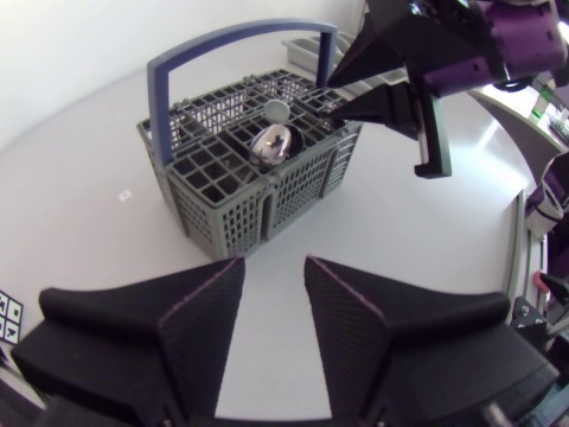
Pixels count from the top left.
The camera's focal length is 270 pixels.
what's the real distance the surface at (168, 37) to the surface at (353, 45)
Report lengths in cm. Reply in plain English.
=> About 61.4cm.
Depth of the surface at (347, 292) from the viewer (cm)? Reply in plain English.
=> Roughly 6.5cm from the viewpoint.
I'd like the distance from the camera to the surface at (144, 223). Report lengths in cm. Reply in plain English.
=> I'd say 30.5cm.
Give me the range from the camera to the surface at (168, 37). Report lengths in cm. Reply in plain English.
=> That's 55.5cm.
